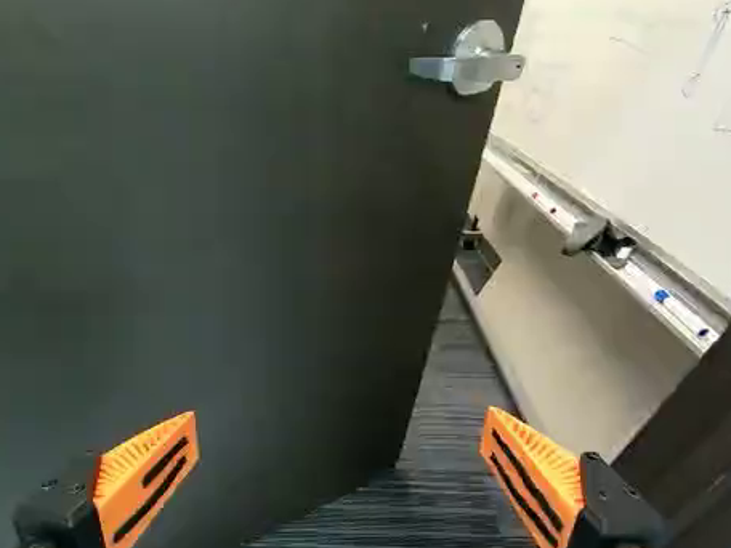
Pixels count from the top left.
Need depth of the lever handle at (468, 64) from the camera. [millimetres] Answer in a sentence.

The depth is 509 mm.

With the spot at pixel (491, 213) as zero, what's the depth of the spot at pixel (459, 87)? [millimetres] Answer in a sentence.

Depth difference is -1726 mm.

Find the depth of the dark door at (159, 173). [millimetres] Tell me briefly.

Looks like 411 mm.

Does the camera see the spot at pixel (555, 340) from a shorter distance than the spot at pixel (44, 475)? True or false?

false

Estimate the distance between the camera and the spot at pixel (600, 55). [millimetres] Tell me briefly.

Roughly 1055 mm.

